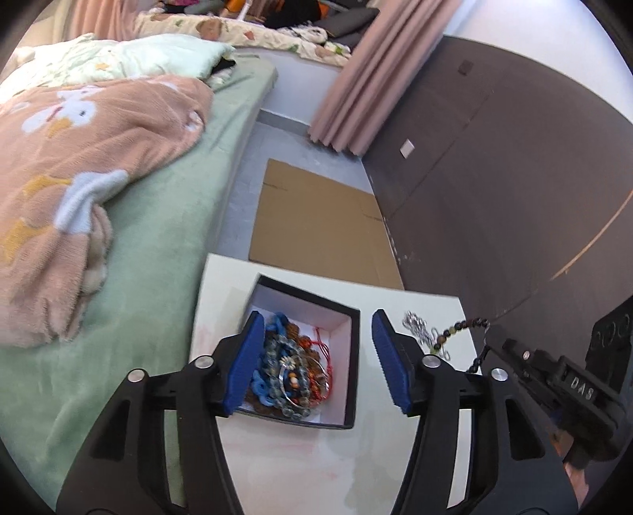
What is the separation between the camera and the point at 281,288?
0.220m

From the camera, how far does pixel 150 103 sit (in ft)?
0.915

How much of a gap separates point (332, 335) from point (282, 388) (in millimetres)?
96

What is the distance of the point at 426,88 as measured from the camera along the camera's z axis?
1113 millimetres

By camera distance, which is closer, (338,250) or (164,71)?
(164,71)

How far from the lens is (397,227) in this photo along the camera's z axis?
1.213 m

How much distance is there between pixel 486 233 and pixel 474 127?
494 mm

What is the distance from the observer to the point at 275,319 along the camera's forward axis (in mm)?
227

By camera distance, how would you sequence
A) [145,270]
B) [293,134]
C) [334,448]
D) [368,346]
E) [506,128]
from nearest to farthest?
[334,448], [145,270], [368,346], [506,128], [293,134]

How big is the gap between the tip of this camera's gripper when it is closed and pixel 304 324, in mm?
138

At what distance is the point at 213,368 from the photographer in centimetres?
7.0

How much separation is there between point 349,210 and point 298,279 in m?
1.013

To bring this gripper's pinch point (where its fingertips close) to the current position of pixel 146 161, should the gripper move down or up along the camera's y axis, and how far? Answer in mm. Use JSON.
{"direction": "up", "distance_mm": 171}

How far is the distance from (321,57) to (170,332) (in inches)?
63.75

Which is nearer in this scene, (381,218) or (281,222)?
(281,222)

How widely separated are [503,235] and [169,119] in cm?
96.2

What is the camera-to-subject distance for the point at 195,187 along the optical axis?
323mm

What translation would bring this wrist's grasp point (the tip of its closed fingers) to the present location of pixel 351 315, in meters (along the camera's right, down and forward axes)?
(0.035, 0.026, 0.105)

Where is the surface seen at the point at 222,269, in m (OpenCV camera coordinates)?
(-0.105, 0.017, 0.260)

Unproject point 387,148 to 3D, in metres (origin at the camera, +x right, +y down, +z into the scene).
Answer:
(0.461, -0.681, 1.425)

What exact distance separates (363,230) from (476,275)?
61.1cm

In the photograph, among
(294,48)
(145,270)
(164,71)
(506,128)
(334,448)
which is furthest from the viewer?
(294,48)

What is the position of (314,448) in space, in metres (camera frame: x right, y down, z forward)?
(-0.002, 0.189, 0.181)

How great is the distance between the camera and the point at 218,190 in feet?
1.177

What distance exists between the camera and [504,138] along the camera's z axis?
2.123 ft

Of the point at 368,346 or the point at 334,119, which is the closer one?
the point at 368,346

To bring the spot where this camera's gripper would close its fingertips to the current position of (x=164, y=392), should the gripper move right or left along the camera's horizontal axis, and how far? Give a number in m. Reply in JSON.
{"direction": "left", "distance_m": 0.052}
